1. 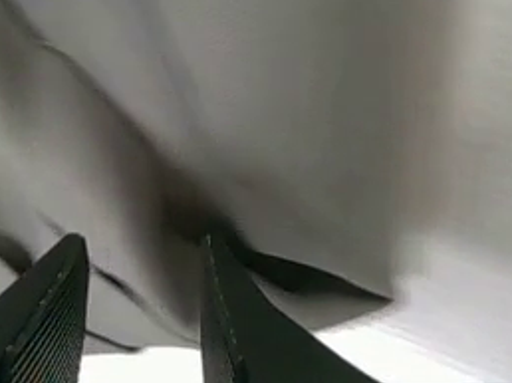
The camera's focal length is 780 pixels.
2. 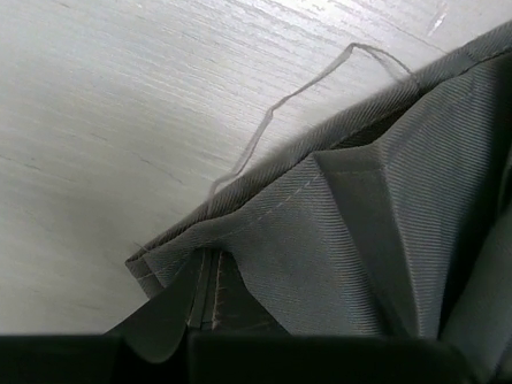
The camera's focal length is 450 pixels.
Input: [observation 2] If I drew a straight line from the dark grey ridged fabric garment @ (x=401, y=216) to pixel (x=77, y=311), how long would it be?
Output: Around 10.9 cm.
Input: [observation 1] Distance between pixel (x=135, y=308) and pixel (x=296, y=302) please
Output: About 4.3 cm.
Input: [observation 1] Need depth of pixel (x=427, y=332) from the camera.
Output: Roughly 19.7 cm from the viewpoint.
